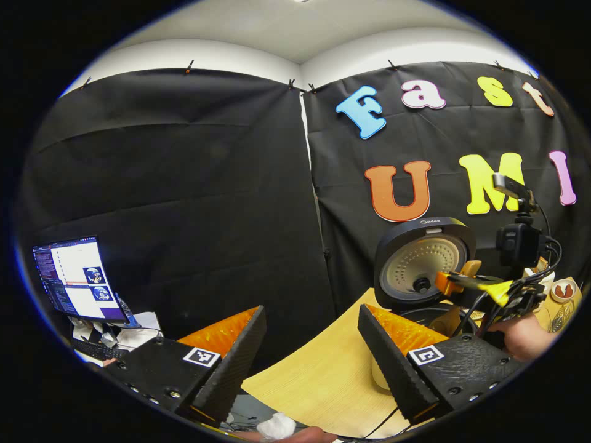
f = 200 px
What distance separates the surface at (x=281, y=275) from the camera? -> 91.4 cm.
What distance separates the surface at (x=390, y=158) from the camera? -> 80.4 cm.
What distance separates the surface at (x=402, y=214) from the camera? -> 79.3 cm.
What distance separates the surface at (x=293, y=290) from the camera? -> 94.3 cm.
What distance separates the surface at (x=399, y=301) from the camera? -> 35.0 cm.
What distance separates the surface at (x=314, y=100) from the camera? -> 102.3 cm.
